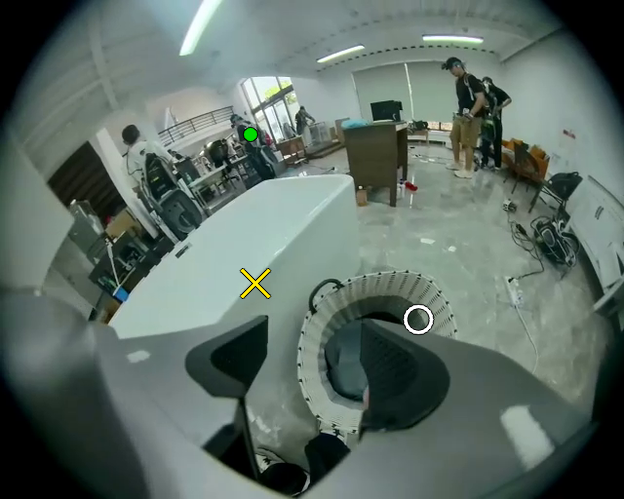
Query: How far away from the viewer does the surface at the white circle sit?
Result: 39.4 cm
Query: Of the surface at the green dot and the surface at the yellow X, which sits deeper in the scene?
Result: The surface at the green dot
